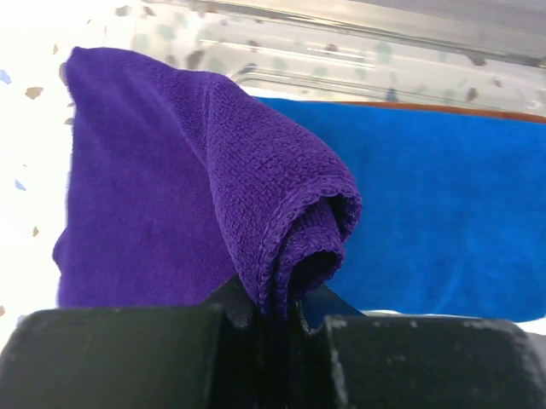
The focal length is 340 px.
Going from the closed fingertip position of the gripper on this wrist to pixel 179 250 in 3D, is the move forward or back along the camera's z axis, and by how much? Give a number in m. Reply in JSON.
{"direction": "forward", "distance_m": 0.035}

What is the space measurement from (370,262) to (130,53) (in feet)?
0.69

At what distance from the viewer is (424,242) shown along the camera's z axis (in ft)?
0.82

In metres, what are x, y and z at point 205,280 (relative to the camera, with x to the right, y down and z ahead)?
(-0.040, 0.038, 0.180)

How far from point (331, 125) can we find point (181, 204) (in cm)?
11.6

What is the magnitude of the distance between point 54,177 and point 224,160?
0.855 feet

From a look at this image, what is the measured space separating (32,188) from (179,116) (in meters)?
0.23

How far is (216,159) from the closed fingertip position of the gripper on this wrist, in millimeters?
56

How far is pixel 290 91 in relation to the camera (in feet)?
0.96

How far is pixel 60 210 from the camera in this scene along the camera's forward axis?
296 mm

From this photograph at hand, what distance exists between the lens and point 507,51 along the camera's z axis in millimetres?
298

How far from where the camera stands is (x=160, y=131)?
184 millimetres

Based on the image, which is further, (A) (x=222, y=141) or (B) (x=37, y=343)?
(A) (x=222, y=141)

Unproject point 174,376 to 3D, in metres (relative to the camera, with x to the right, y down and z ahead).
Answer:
(-0.009, 0.015, 0.030)

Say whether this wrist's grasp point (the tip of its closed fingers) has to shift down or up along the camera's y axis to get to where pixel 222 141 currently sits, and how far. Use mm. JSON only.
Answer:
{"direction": "up", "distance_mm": 40}

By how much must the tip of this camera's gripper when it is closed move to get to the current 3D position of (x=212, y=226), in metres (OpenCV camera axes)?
(-0.034, -0.009, 0.030)

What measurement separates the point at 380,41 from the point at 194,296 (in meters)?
0.26

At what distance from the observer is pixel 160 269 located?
187 millimetres

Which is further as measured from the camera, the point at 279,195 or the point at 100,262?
the point at 100,262

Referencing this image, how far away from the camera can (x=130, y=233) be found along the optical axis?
190 millimetres

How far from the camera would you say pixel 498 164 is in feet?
0.79

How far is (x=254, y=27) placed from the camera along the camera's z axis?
0.28 m

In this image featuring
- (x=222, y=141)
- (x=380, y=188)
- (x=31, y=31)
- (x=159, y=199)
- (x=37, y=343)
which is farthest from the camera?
(x=31, y=31)

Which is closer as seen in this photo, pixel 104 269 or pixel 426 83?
pixel 104 269

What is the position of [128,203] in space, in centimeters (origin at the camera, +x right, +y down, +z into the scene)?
(-8.7, -0.4, 19.1)

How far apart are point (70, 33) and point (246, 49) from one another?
148 mm

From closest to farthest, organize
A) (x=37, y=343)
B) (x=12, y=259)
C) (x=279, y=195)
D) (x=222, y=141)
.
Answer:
(x=37, y=343) → (x=279, y=195) → (x=222, y=141) → (x=12, y=259)
